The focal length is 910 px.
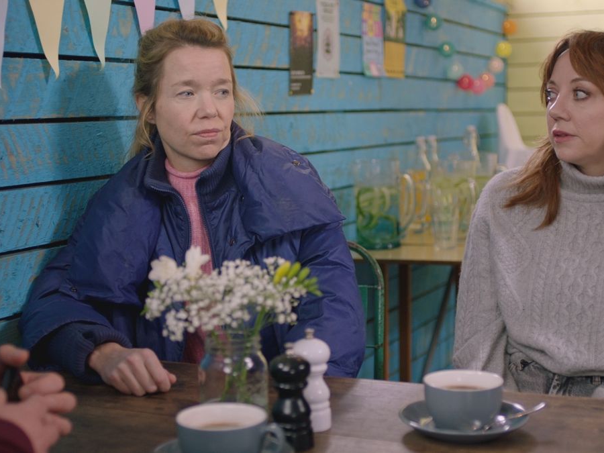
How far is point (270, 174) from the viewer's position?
201cm

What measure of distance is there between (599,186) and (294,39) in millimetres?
1298

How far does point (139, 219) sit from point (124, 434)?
26.5 inches

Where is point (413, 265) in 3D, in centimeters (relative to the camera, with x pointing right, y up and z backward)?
(49, -17, -398)

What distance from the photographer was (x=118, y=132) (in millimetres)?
2240

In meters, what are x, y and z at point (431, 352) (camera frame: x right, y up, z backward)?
(0.57, -0.56, -4.00)

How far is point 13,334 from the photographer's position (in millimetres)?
1966

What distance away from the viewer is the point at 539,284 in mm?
2002

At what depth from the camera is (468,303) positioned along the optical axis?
210cm

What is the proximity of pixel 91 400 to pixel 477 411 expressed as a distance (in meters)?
0.68

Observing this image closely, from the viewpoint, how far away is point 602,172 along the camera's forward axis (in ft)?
6.71

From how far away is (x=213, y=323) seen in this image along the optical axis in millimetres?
1211

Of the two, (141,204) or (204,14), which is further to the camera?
(204,14)

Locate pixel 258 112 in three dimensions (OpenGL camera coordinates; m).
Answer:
(-0.11, 0.30, -2.39)

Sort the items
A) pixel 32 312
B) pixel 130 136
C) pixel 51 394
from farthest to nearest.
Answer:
pixel 130 136, pixel 32 312, pixel 51 394

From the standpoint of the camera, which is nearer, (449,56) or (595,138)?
(595,138)

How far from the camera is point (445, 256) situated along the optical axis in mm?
3183

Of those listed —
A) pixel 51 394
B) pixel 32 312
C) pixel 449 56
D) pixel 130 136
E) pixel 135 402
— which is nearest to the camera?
pixel 51 394

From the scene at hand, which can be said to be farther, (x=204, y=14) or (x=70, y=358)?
(x=204, y=14)

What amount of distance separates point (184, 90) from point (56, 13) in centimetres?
32

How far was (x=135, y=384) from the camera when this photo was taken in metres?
1.57

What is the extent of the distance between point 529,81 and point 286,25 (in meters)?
2.79

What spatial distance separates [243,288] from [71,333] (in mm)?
706
